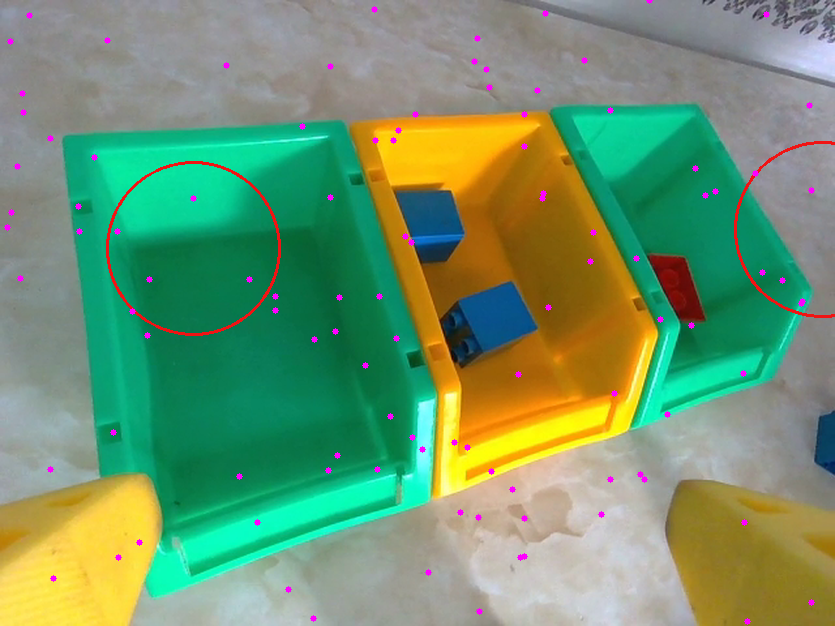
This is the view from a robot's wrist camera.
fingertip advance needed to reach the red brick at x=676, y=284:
0.25 metres
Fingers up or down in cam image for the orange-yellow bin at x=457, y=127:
up
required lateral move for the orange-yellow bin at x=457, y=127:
right
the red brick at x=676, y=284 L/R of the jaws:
right
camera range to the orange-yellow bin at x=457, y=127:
0.27 metres
